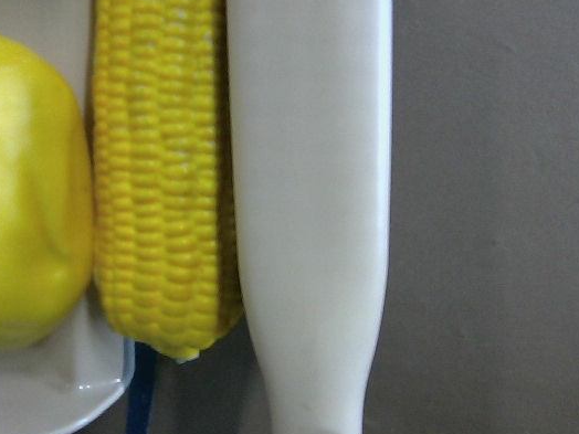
Query: In this image, is the point at (412, 251) over 0.1 m away from the camera?
Result: yep
Query: In this image, is the point at (221, 56) over 0.084 m away from the camera?
Result: yep
Query: In this image, is the point at (149, 431) over 0.4 m away from the camera?
Result: nope
Query: In this image, is the point at (46, 65) over 0.3 m away from the camera?
Result: nope
Query: In this image, is the point at (471, 410) over 0.45 m away from the camera?
Result: nope
Query: In this image, is the point at (350, 90) over 0.05 m away from the camera?
Result: yep
Query: The point at (337, 49) is less than 0.2 m from camera, true?
Result: yep
Query: How far would I have to move to get from the point at (412, 251) to the point at (471, 410) in a straight line? Reply in plain English.
Result: 0.077 m or so.
